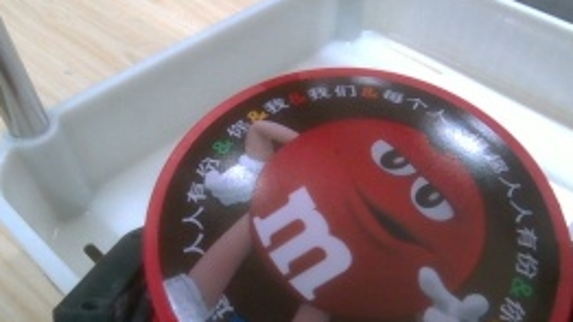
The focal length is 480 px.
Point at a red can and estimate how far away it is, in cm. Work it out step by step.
Location: (355, 259)
Opposite edges: (147, 265), (571, 265)
Apparent span = 571 - 147 = 424 px
Real span ≈ 6.5 cm
Depth = focal length * real span / apparent span = 480 * 6.5 / 424 = 7.4 cm
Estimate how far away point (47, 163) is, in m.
0.152
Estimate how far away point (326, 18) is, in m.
0.236
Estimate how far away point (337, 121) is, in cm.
8.6
